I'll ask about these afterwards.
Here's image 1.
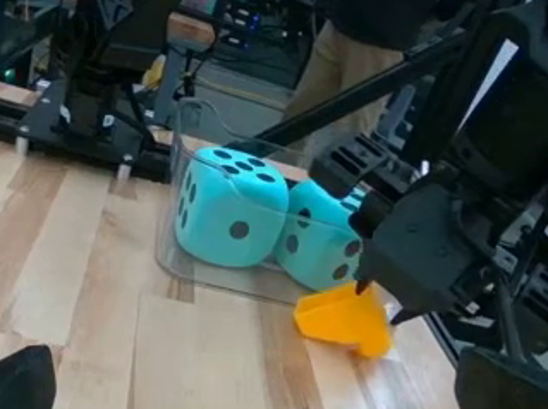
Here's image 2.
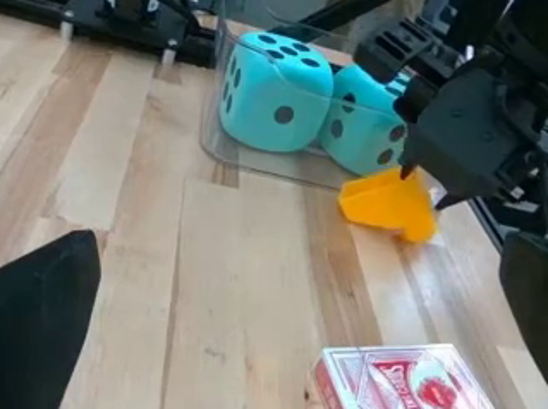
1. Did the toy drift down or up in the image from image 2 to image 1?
down
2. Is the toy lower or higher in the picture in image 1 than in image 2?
lower
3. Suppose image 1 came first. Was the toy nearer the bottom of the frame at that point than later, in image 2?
yes
